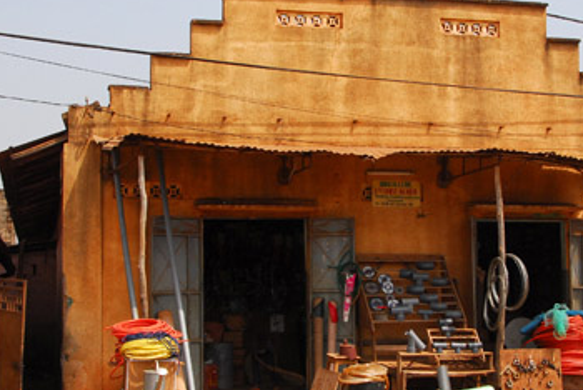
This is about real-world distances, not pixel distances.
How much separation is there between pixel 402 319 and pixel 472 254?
1623mm

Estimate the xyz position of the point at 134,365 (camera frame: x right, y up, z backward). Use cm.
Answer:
(-172, -187, -1005)

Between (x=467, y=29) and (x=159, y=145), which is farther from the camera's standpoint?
(x=467, y=29)

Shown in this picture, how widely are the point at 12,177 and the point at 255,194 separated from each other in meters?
3.78

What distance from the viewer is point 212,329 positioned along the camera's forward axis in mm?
15228

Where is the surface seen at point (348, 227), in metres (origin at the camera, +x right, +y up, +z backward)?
(0.83, -0.47, -13.14)

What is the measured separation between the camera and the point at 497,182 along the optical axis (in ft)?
39.0

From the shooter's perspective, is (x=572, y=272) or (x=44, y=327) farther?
(x=44, y=327)

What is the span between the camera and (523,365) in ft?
36.5

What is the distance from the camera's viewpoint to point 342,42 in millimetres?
13399

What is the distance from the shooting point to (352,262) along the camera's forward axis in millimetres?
13010

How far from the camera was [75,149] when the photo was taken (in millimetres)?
12455

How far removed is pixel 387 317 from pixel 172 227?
325 centimetres

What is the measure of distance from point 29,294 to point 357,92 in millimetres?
11708

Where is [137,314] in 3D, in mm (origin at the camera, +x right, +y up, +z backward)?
(-1915, -1485, -11452)

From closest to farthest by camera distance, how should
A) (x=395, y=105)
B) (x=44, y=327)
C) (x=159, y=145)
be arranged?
(x=159, y=145) < (x=395, y=105) < (x=44, y=327)

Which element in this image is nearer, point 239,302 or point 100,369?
point 100,369

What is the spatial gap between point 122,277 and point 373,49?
16.1 ft

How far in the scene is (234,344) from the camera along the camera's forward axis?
1624 centimetres

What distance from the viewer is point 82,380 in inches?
480

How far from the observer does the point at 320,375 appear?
11283 millimetres

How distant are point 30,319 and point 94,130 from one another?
10.4m

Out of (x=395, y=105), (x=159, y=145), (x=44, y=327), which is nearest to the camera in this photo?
(x=159, y=145)
